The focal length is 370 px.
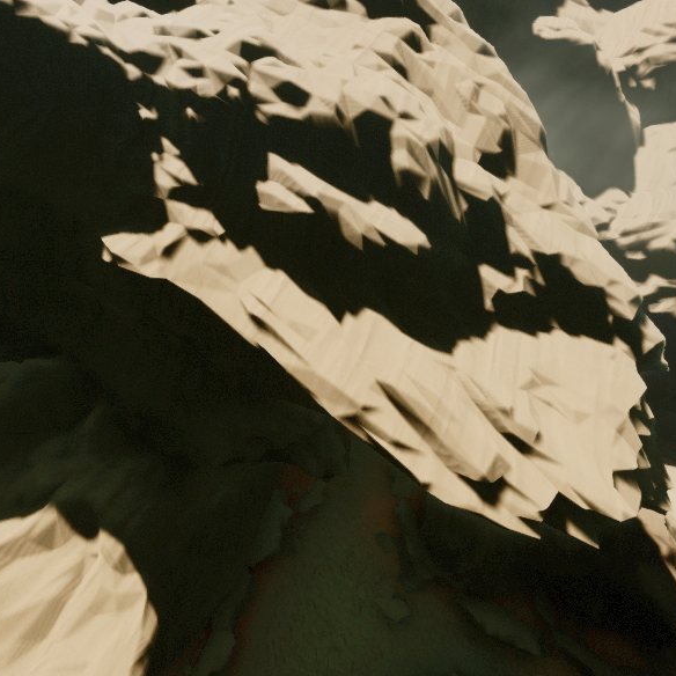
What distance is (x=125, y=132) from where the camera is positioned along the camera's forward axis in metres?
12.6

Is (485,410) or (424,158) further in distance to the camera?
(424,158)

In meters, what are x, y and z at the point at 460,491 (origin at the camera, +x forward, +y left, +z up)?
(10.17, -3.32, -4.16)

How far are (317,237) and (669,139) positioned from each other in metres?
61.7

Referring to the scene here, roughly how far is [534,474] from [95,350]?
620 inches

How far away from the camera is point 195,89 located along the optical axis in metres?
11.5

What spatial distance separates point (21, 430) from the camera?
12.5m

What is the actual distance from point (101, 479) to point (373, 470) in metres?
20.7

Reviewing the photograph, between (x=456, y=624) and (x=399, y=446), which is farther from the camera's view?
(x=456, y=624)

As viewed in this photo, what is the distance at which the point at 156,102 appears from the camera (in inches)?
486

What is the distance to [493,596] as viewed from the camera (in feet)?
73.4

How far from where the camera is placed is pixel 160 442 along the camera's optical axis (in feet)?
46.0

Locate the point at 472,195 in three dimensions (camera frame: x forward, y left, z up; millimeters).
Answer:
(13095, -4777, 5086)

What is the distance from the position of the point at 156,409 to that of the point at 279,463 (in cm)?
757

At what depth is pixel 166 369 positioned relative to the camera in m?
14.4

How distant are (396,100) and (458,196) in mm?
3814

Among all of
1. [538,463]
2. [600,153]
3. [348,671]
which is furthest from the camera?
[600,153]

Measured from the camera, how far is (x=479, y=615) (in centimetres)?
2115

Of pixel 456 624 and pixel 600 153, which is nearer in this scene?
pixel 456 624

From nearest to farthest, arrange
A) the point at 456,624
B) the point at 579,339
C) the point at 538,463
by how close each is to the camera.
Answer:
the point at 538,463, the point at 579,339, the point at 456,624

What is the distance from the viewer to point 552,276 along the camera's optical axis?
13772mm

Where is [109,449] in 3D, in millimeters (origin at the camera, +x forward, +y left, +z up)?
(13393, 8269, -4020)

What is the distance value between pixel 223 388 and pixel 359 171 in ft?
30.3
